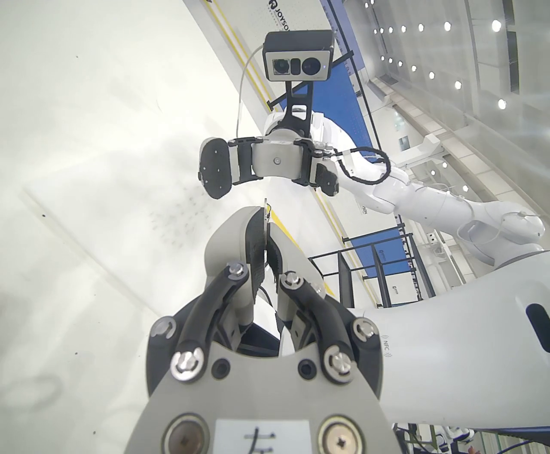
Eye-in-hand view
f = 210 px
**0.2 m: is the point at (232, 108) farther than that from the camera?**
yes

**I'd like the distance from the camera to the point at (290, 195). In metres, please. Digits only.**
2.529

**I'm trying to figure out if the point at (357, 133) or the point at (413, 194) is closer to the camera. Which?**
point at (413, 194)

